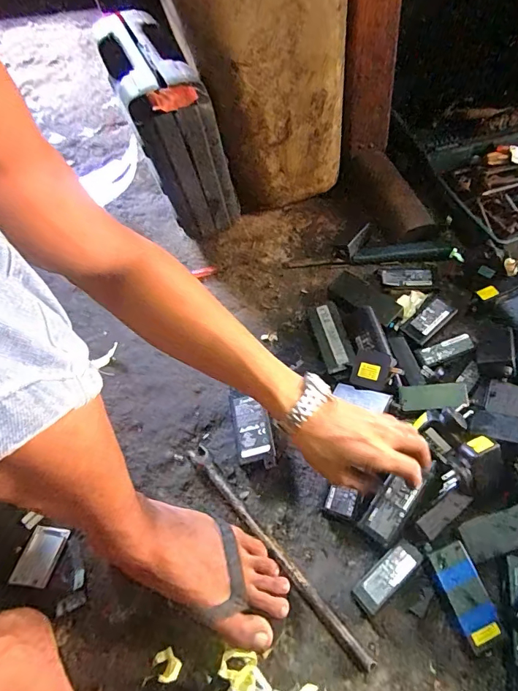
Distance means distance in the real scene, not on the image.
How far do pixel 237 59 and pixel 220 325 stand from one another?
427 millimetres

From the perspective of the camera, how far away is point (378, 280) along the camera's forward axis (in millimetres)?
716

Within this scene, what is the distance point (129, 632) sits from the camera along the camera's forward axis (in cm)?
51.0

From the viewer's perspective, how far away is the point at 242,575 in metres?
0.489

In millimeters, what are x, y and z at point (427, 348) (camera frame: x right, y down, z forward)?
(257, 4, 608)

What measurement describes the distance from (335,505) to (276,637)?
0.150 metres

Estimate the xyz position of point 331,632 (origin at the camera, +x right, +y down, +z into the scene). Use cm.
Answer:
(8.4, 31.5, 46.8)

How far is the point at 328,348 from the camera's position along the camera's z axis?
25.20 inches

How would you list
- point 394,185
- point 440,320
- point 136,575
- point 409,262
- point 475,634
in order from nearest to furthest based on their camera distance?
1. point 475,634
2. point 136,575
3. point 440,320
4. point 409,262
5. point 394,185

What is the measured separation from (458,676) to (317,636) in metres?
0.152

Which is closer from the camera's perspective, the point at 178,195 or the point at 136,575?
the point at 136,575

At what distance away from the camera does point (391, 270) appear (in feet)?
2.354

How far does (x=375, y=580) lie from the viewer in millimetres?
464

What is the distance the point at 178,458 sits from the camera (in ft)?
2.050

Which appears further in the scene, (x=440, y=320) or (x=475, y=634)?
(x=440, y=320)

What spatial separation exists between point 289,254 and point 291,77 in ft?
0.918

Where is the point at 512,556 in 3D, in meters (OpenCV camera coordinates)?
(0.288, 0.238, 0.443)

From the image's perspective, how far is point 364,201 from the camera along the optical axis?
813 millimetres

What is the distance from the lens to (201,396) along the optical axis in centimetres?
66.8

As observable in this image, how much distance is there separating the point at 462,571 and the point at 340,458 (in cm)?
20.7

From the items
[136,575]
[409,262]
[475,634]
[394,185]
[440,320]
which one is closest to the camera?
[475,634]

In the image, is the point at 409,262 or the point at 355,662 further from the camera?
the point at 409,262

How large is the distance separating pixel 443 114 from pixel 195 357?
804 mm
